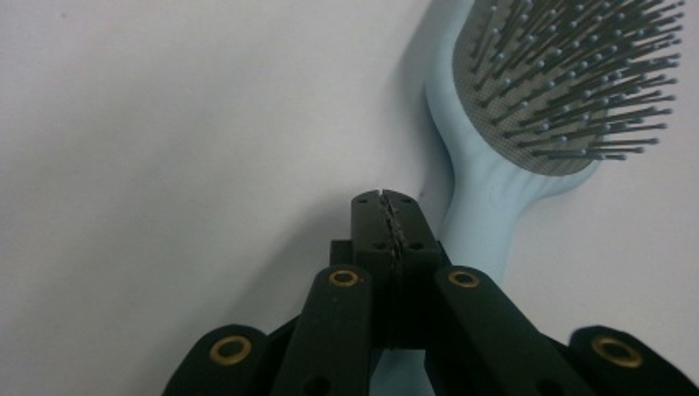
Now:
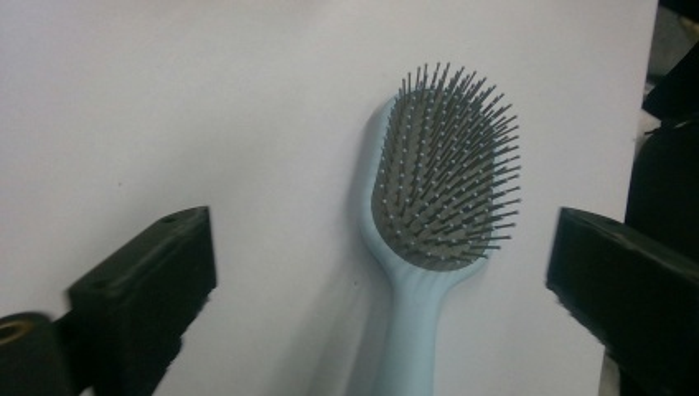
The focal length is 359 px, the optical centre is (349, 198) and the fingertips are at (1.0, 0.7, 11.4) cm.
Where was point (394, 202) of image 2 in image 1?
[488, 57]
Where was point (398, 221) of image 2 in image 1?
[489, 85]
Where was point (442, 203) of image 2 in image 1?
[555, 77]
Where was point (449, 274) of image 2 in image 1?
[548, 179]
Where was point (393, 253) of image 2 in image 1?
[474, 129]
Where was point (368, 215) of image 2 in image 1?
[445, 67]
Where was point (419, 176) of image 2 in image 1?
[530, 33]
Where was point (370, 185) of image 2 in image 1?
[454, 29]
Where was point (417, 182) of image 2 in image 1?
[528, 40]
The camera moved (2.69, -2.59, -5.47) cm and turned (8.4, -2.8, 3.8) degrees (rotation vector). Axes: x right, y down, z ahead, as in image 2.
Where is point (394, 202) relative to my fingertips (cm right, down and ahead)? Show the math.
Match in image 1: (488, 57)
Lens distortion: small
Without the rotation = (488, 57) rotated by (-8.4, 2.8, -3.8) degrees = (494, 104)
Disparity in x = 494 − 394 = 100 px
Pixels from centre = 494 − 349 = 145 px
Depth = (focal length × move right − pixels from centre × move ahead) ÷ disparity = (359 × 2.69 − 145 × (-5.47)) ÷ 100 = (965.71 − (-793.15)) ÷ 100 = 1758.86 ÷ 100 = 17.6 cm
Right of the camera = (x − centre x) × depth ÷ focal length = (394 − 349) × 17.6 ÷ 359 = 2.2 cm
Down from the camera = (y − centre y) × depth ÷ focal length = (202 − 198) × 17.6 ÷ 359 = 0.2 cm
From the fingertips = (right, down, depth) − fingertips = (2.2, 0.2, 17.6) − (1.0, 0.7, 11.4) = (1.2, -0.5, 6.2) cm
Is that point where the fingertips would close? no
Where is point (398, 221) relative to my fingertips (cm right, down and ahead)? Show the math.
Match in image 1: (489, 85)
Lens distortion: small
Without the rotation = (489, 85) rotated by (-8.4, 2.8, -3.8) degrees = (498, 130)
Disparity in x = 498 − 398 = 100 px
Pixels from centre = 498 − 349 = 149 px
Depth = (focal length × move right − pixels from centre × move ahead) ÷ disparity = (359 × 2.69 − 149 × (-5.47)) ÷ 100 = (965.71 − (-815.03)) ÷ 100 = 1780.74 ÷ 100 = 17.8 cm
Right of the camera = (x − centre x) × depth ÷ focal length = (398 − 349) × 17.8 ÷ 359 = 2.4 cm
Down from the camera = (y − centre y) × depth ÷ focal length = (221 − 198) × 17.8 ÷ 359 = 1.1 cm
From the fingertips = (right, down, depth) − fingertips = (2.4, 1.1, 17.8) − (1.0, 0.7, 11.4) = (1.4, 0.4, 6.4) cm
Is that point where the fingertips would close? no
